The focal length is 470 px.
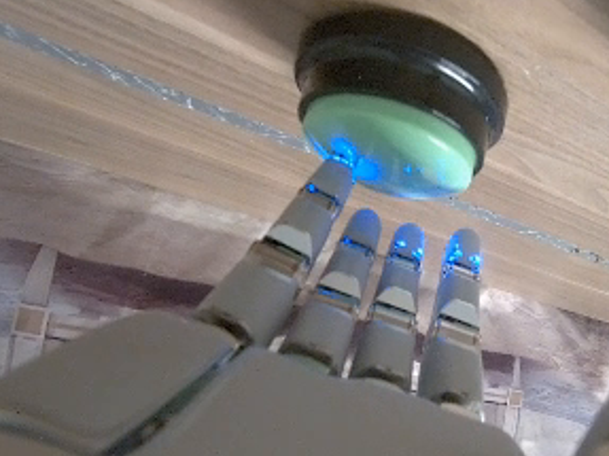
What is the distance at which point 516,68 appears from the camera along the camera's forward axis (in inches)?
6.35

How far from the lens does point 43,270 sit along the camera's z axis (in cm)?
47.3

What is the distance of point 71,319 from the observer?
462 mm

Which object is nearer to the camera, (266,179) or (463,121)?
(463,121)

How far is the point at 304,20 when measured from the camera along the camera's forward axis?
0.577 feet

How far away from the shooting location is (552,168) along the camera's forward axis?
0.224 m

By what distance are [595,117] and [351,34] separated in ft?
0.335

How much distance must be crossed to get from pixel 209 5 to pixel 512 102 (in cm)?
11.7

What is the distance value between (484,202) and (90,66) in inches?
9.03

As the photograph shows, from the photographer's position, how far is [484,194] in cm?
28.7

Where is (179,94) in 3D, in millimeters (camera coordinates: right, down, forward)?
(-59, -63, 275)

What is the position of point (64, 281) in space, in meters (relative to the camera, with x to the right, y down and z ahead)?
(-0.196, 0.045, 0.472)

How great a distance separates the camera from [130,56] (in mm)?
250

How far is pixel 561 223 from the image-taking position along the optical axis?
0.988 feet

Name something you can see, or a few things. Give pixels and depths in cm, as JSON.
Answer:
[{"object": "button", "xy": [397, 98], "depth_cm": 14.9}]

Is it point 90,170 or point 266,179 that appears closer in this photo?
point 266,179

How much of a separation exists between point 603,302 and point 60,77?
1.925 ft
